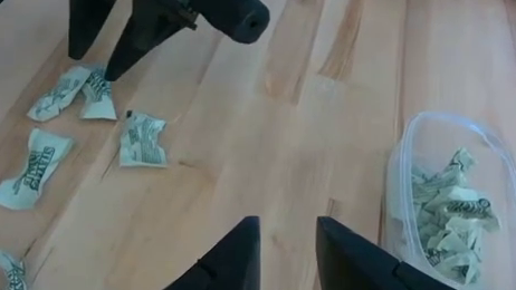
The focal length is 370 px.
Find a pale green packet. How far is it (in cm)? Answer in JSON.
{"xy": [16, 193], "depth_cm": 23.4}
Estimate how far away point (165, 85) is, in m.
0.305
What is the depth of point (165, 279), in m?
0.234
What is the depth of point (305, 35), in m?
0.371
